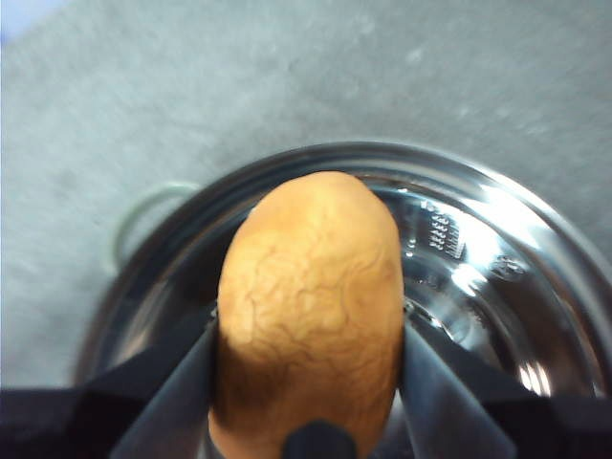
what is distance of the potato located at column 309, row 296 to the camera The camera is 3.8 inches from the potato located at column 309, row 296.
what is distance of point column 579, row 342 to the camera The camera is 6.7 inches from point column 579, row 342.
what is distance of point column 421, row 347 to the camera The camera is 4.1 inches from point column 421, row 347.
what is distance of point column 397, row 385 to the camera The camera is 4.6 inches from point column 397, row 385.
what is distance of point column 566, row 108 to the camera The camera is 14.0 inches from point column 566, row 108.
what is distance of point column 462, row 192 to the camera The camera is 7.7 inches from point column 462, row 192.
